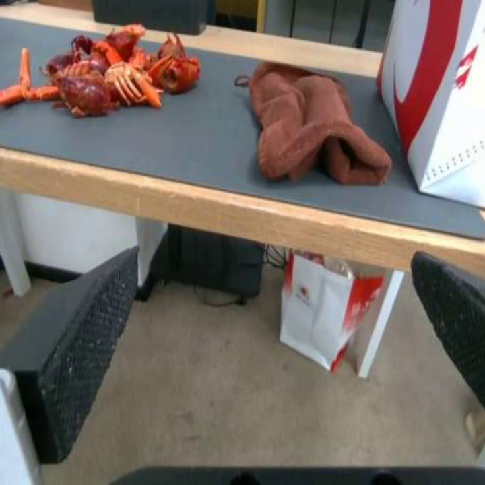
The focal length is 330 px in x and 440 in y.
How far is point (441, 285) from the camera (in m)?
0.104
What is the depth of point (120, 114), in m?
0.342
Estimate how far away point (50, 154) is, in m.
0.270
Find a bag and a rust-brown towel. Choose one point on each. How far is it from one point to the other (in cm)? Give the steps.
Bag: pixel (325, 300), depth ≈ 97.4 cm
Rust-brown towel: pixel (302, 132), depth ≈ 24.8 cm
Difference in the image plane ≈ 27.0 cm
Depth difference = 97.4 - 24.8 = 72.6 cm
Total distance = sqrt(difference in the image plane^2 + depth difference^2) = sqrt(27.0^2 + 72.6^2) = 77.5 cm
